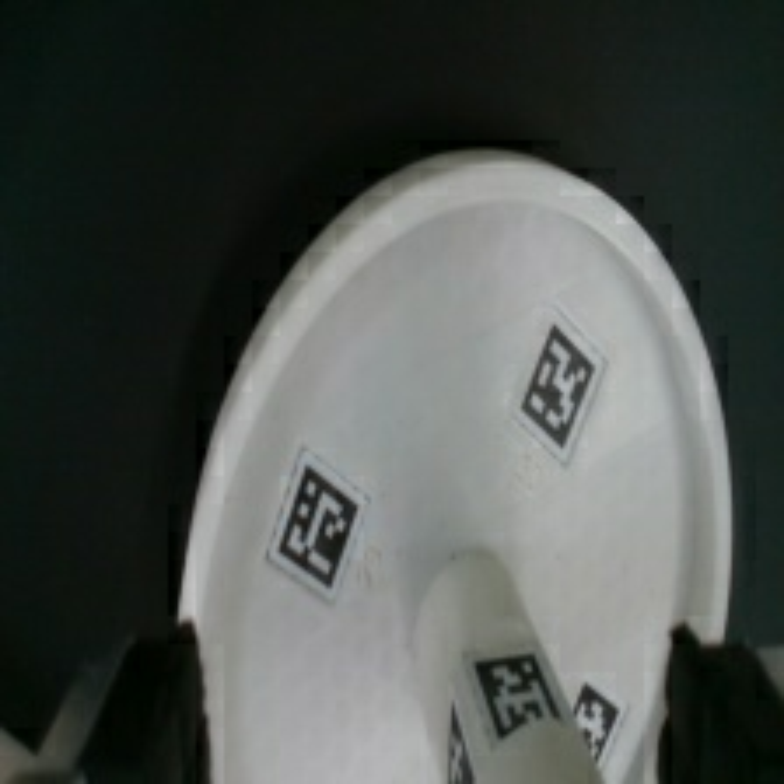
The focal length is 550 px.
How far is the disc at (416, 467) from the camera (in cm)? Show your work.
True size: about 18.2 cm
Edge pixels: (204, 467), (726, 467)
Size in pixels = 726 - 204 = 522 px
Depth = focal length * true size / size in pixels = 550 * 18.2 / 522 = 19.2 cm
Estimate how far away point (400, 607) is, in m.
0.198
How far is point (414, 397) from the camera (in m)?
0.185
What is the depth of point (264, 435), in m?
0.169
